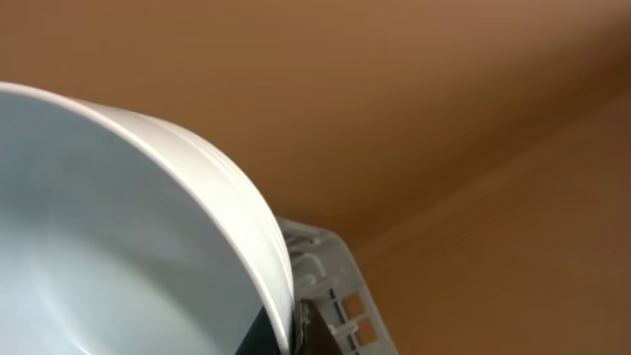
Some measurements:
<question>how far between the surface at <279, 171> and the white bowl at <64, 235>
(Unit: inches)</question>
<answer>about 8.9 in</answer>
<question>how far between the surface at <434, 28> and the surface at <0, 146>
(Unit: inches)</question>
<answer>about 10.1 in</answer>
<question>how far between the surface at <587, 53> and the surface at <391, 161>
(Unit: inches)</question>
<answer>about 7.9 in</answer>
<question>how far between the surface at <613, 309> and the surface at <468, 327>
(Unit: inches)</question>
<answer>about 6.3 in</answer>
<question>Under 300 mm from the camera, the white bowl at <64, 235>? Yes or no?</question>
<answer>yes</answer>
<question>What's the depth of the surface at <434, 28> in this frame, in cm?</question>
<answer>about 27.1 cm</answer>
